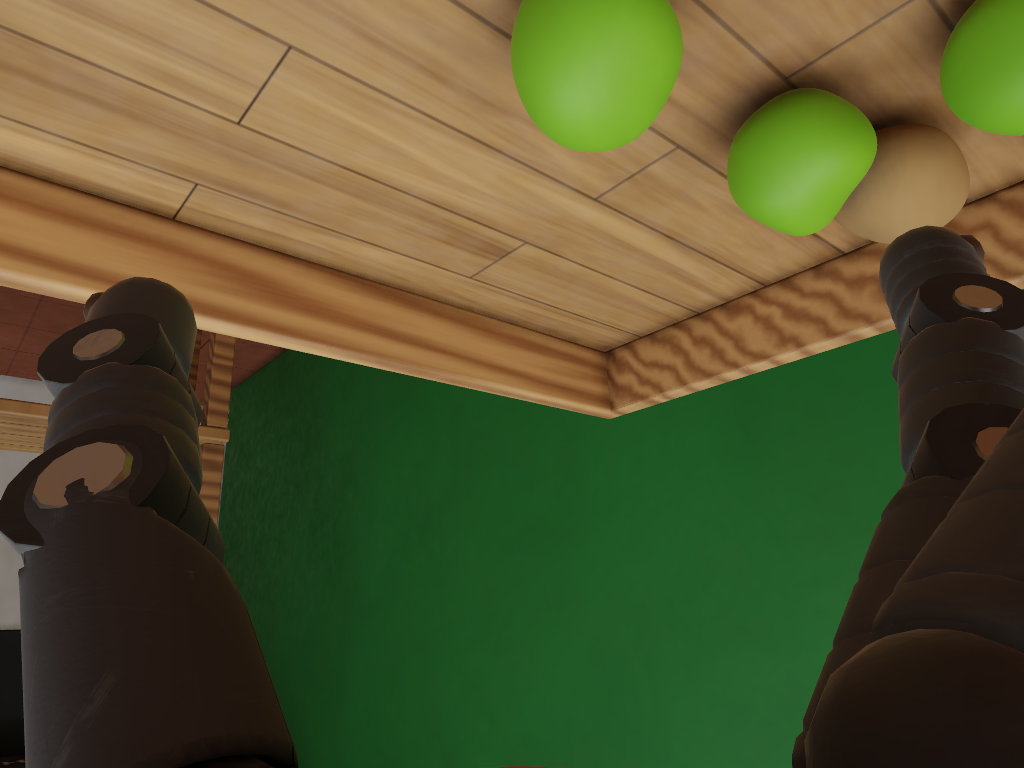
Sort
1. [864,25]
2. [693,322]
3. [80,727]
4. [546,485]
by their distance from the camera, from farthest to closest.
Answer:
[546,485] > [693,322] > [864,25] > [80,727]

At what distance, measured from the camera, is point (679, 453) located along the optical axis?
1.50 metres

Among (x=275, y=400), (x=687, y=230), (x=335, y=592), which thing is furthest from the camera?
(x=275, y=400)

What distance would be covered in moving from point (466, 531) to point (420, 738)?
614mm

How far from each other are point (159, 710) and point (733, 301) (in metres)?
1.09

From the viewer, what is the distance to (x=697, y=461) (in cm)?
146.2

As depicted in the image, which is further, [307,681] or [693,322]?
[307,681]

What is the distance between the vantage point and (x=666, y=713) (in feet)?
4.62

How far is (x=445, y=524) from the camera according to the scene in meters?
2.11

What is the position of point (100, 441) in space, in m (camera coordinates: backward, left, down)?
(-0.095, 0.056, 0.008)

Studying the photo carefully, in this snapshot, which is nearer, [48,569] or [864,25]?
[48,569]

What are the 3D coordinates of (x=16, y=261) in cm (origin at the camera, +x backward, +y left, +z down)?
(-68.6, 49.1, -12.1)

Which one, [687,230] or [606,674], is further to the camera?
[606,674]

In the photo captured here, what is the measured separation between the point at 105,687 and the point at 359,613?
250.4cm

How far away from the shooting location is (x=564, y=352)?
1.19 meters

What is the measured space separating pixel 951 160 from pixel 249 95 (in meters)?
0.65

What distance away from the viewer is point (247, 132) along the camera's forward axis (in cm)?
67.5

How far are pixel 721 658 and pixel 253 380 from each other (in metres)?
2.96

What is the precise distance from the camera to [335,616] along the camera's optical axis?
2.52 m

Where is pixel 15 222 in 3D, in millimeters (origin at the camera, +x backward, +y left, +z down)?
(-695, 499, -162)

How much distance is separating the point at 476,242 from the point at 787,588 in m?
0.87

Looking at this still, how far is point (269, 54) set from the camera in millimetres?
585

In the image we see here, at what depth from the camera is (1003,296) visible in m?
0.11
